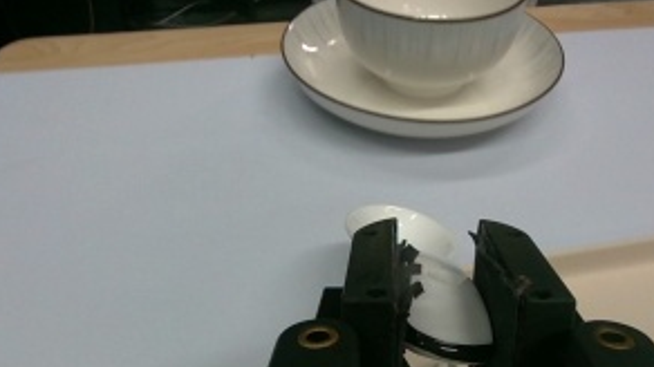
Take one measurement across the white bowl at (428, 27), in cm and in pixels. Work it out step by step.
Actual span ~ 9.5 cm
Edge pixels: (346, 38), (514, 38)
Span in the image = 514 - 346 = 168 px
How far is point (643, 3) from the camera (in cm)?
49.5
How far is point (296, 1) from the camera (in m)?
1.88
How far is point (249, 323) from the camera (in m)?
0.21
